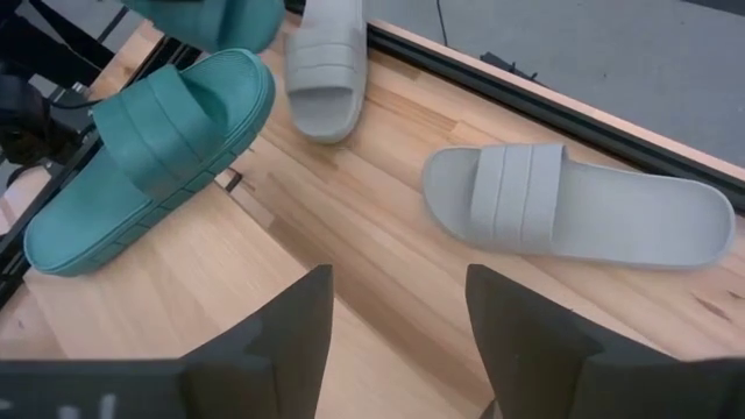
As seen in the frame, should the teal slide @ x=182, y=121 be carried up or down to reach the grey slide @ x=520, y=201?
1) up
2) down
2
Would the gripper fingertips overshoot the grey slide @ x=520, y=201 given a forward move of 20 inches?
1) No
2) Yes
2
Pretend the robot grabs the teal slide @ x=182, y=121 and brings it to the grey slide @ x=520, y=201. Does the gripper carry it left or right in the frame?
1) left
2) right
2
